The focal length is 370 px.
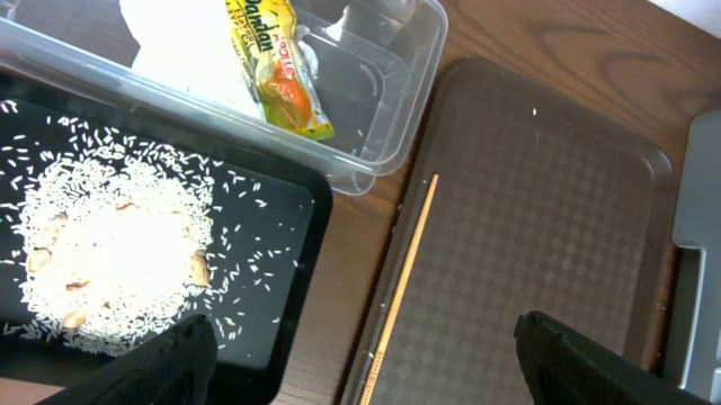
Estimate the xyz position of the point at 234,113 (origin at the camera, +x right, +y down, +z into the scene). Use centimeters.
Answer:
(-7.6, -5.3, 21.5)

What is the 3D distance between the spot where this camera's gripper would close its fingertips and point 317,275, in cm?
22.8

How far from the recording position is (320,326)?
1.036 ft

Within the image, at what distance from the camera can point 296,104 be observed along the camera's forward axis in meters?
0.292

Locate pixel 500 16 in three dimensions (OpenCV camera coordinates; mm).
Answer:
(144, -197, 381)

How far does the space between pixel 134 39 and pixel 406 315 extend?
325 mm

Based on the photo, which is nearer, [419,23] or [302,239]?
[419,23]

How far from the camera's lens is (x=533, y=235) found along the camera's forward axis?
369mm

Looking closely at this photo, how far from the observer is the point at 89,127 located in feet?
0.923

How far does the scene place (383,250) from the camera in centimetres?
33.4

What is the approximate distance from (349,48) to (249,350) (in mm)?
277

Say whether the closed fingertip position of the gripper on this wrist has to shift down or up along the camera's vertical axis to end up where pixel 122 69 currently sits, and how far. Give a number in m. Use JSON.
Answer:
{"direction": "up", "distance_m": 0.110}

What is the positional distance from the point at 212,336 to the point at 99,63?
0.192m

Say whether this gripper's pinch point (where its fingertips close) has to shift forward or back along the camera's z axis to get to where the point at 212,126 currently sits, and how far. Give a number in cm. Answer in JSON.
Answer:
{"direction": "forward", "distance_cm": 17.6}

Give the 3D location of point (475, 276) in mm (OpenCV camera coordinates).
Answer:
(108, 70, 351)

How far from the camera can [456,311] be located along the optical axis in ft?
1.127

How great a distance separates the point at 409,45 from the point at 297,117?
0.439 feet

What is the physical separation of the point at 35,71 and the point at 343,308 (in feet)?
1.002

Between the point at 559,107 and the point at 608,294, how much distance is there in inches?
8.10

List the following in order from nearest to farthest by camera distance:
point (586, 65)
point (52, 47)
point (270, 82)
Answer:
point (52, 47)
point (270, 82)
point (586, 65)

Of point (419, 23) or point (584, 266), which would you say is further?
point (584, 266)

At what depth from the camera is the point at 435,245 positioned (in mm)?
343

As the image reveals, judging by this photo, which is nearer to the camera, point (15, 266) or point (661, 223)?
point (15, 266)

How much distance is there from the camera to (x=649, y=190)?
0.409 meters

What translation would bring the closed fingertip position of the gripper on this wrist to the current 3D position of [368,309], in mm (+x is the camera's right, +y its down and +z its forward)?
(6, 61, 231)

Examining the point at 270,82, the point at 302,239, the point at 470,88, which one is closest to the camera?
the point at 270,82

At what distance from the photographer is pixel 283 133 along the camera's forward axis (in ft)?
0.737
